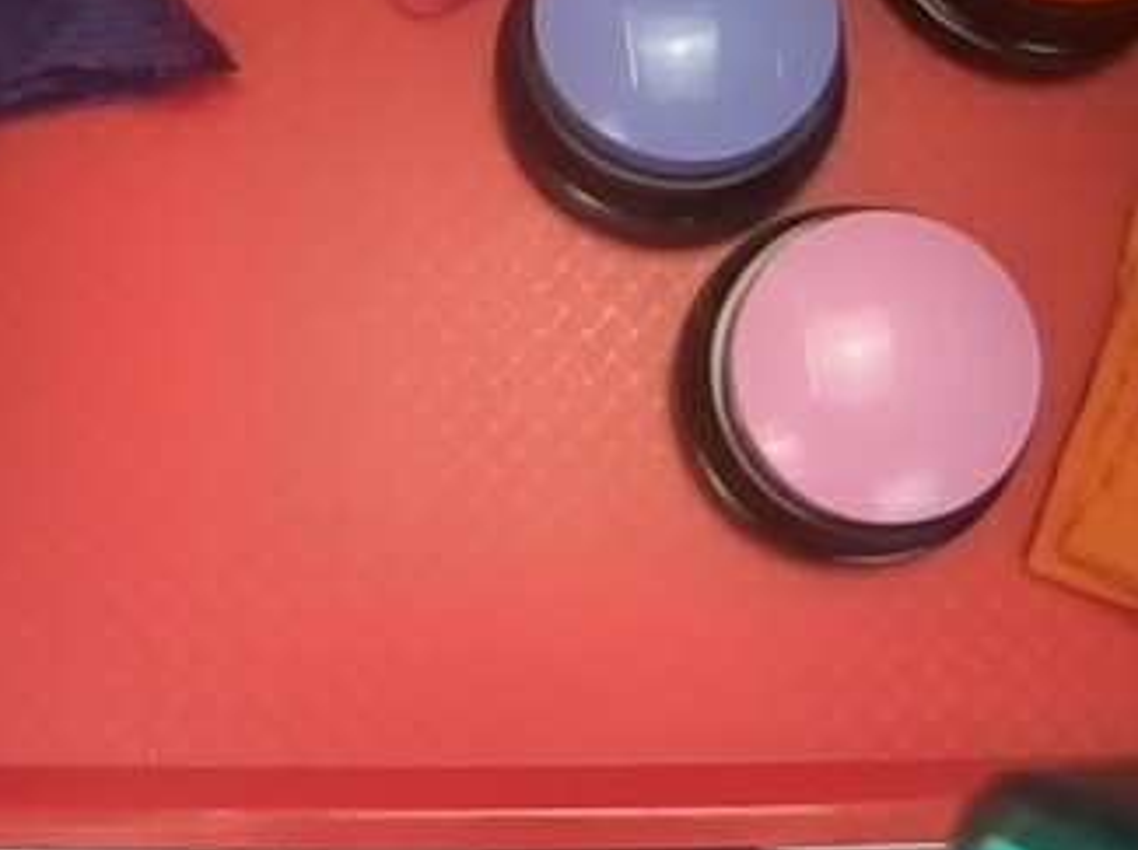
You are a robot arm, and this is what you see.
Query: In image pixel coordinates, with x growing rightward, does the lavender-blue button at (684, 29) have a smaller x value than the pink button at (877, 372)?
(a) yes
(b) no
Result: a
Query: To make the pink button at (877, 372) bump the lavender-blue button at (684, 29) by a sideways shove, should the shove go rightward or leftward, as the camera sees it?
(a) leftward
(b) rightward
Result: a
